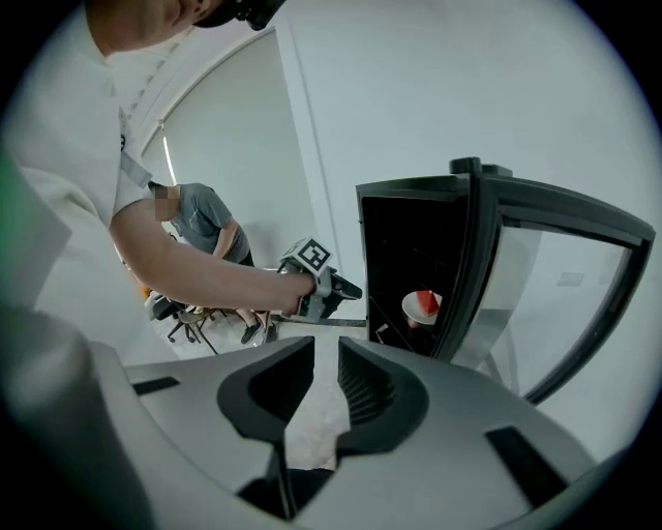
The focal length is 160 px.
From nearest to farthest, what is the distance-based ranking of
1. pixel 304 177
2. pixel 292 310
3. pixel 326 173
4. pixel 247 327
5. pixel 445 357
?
pixel 445 357, pixel 292 310, pixel 326 173, pixel 304 177, pixel 247 327

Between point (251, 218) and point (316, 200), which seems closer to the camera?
point (316, 200)

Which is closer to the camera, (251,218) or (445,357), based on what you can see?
(445,357)

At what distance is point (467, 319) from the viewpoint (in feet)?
0.482

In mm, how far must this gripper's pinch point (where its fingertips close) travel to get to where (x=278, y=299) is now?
188

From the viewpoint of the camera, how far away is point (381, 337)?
658 mm

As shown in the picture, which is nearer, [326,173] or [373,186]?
[373,186]

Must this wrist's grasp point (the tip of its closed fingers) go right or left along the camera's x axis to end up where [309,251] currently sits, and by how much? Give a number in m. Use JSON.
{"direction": "left", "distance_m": 0.035}

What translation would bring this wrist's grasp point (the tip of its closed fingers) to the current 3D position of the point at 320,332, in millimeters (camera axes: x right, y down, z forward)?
(-93, 560, 1209)

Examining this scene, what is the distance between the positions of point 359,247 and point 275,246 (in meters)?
0.738

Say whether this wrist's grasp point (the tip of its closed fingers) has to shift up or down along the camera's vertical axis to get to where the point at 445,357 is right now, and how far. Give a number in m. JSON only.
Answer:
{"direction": "down", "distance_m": 0.086}

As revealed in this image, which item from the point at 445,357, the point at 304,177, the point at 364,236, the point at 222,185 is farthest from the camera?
the point at 222,185

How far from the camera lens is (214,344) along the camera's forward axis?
1.370 m

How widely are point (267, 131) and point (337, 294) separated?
3.911ft

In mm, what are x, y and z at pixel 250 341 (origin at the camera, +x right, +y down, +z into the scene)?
(-807, 776, 1372)

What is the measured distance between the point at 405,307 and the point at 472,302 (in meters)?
0.361

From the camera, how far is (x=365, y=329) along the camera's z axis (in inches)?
49.12

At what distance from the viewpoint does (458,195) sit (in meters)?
0.119

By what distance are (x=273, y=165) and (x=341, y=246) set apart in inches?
29.65

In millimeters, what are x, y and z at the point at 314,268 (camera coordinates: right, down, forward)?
(-31, 9, 289)

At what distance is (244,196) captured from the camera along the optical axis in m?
1.138

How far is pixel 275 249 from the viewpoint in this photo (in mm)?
1314

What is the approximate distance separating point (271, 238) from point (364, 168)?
912 mm

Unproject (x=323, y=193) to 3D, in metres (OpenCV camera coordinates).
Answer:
(-0.047, -0.405, 0.850)

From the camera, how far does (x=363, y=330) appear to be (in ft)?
4.094

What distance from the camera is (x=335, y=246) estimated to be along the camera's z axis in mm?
992

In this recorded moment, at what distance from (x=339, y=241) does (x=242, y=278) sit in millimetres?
778
